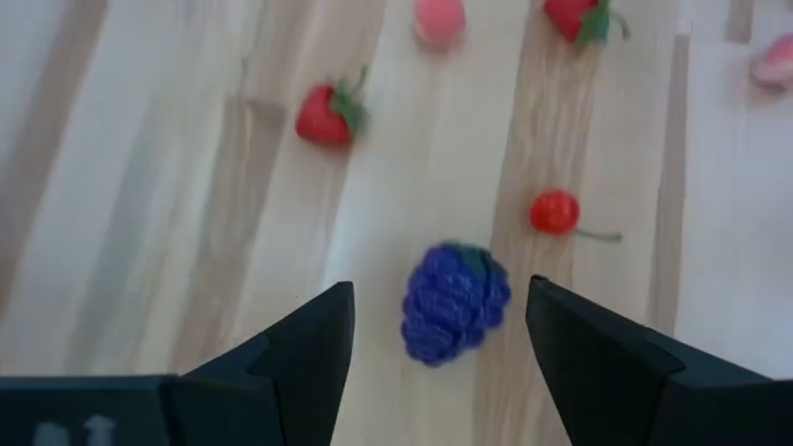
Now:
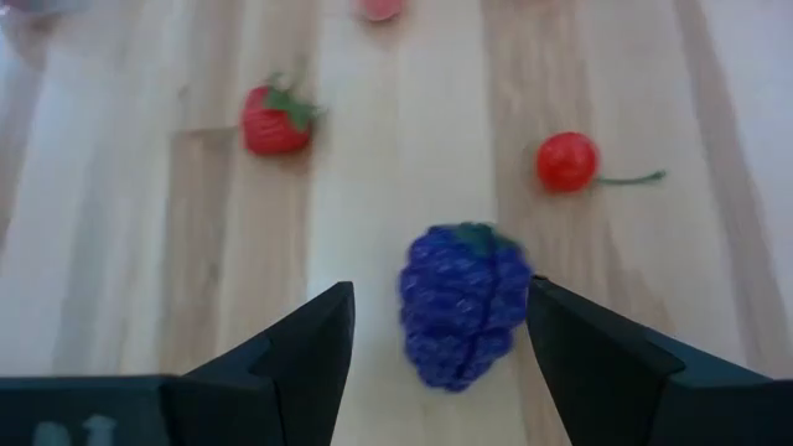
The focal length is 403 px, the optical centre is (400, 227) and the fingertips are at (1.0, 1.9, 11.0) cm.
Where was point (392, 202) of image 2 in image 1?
[411, 207]
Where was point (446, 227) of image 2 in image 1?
[456, 248]
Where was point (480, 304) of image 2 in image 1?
[470, 310]
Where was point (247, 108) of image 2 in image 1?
[307, 102]
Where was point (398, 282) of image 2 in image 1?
[408, 276]
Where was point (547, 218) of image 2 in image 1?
[529, 250]
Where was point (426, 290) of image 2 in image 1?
[432, 291]
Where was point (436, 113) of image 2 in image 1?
[463, 140]
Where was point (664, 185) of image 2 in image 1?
[620, 245]
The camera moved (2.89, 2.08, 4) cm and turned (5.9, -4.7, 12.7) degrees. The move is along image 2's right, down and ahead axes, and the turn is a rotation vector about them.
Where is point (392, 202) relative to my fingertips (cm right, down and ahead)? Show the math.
In image 1: (411, 207)
Lens distortion: small
With the camera's turn undone = (411, 207) rotated by (-5.9, 4.7, -12.7) degrees = (444, 243)
Disparity in x = 444 - 392 = 52 px
Pixels from centre = 444 - 400 = 44 px
Depth = (focal length * move right - pixels from centre * move ahead) / disparity = (403 * 2.89 - 44 * 4) / 52 = (1164.67 - 176) / 52 = 988.67 / 52 = 19.0 cm
Right of the camera = (x - centre x) * depth / focal length = (392 - 400) * 19.0 / 403 = -0.4 cm
Down from the camera = (y - centre y) * depth / focal length = (202 - 227) * 19.0 / 403 = -1.2 cm
Offset = (right, down, depth) - fingertips = (-0.4, -1.2, 19.0) - (1.0, 1.9, 11.0) = (-1.4, -3.1, 8.0) cm
If I closed now, would that point be between the fingertips? no
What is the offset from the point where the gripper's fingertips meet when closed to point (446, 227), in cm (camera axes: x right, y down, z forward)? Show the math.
In image 1: (456, 248)
Lens distortion: small
With the camera's turn undone = (456, 248) rotated by (-5.9, 4.7, -12.7) degrees = (499, 273)
Disparity in x = 499 - 446 = 53 px
Pixels from centre = 499 - 400 = 99 px
Depth = (focal length * move right - pixels from centre * move ahead) / disparity = (403 * 2.89 - 99 * 4) / 53 = (1164.67 - 396) / 53 = 768.67 / 53 = 14.5 cm
Right of the camera = (x - centre x) * depth / focal length = (446 - 400) * 14.5 / 403 = 1.7 cm
Down from the camera = (y - centre y) * depth / focal length = (227 - 227) * 14.5 / 403 = 0.0 cm
Offset = (right, down, depth) - fingertips = (1.7, 0.0, 14.5) - (1.0, 1.9, 11.0) = (0.7, -1.9, 3.5) cm
If I closed now, would that point be between the fingertips? no
